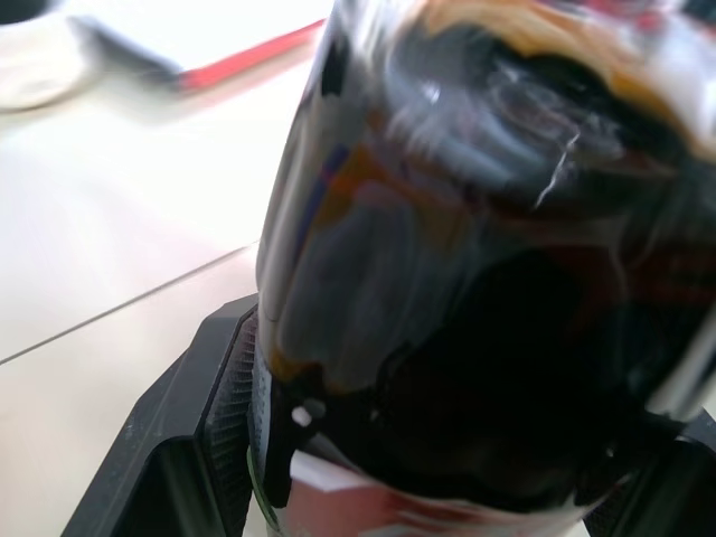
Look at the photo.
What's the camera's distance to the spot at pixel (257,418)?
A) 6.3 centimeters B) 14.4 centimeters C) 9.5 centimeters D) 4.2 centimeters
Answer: A
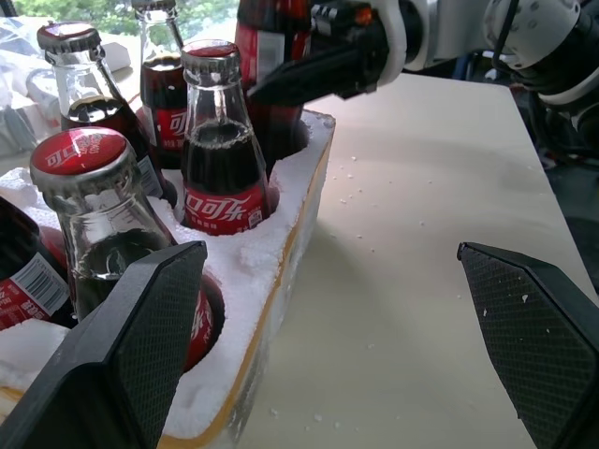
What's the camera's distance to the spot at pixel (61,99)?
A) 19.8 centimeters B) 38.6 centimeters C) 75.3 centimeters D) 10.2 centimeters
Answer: A
